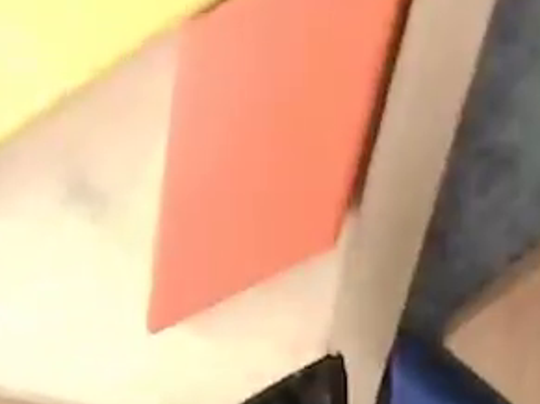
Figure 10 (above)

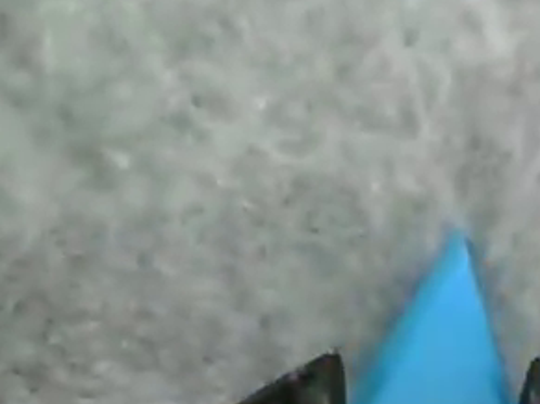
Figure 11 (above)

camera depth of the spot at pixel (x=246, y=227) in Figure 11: 12.1 cm
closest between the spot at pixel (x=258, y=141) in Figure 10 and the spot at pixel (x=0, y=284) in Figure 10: The spot at pixel (x=258, y=141) in Figure 10
